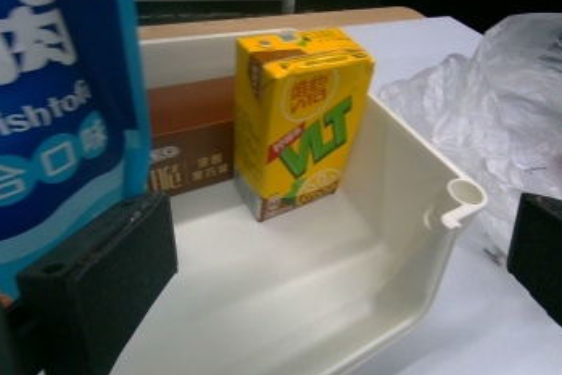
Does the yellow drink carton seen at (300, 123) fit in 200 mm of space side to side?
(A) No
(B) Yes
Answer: B
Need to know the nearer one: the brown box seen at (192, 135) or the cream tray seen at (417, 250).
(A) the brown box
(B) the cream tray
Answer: B
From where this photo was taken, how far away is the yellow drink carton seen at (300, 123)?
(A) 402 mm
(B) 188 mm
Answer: B
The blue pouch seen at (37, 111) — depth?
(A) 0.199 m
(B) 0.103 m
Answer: B
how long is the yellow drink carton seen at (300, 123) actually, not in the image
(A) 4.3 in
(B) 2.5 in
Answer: A
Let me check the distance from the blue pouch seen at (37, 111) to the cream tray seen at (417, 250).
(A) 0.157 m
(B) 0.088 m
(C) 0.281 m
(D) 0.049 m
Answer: A
